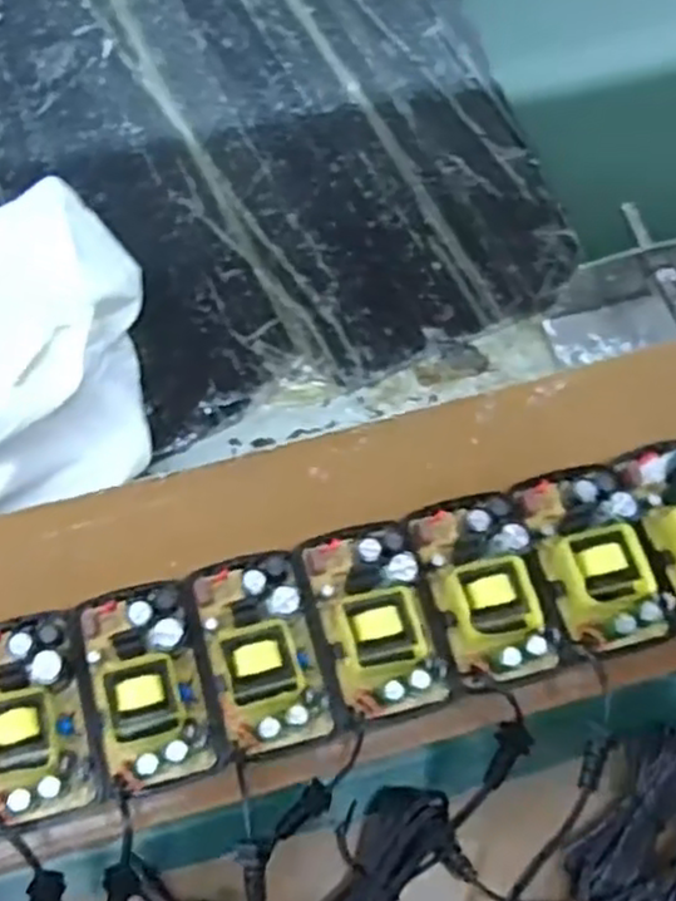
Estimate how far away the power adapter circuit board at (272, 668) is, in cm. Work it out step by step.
Edge pixels: (241, 561), (287, 748)
Real size ≈ 6.8 cm
Size in pixels = √((287 - 241)² + (748 - 561)²) = 193 px
Focal length ≈ 850 px
Depth = focal length × real size / size in pixels = 850 × 6.8 / 193 = 29.9 cm
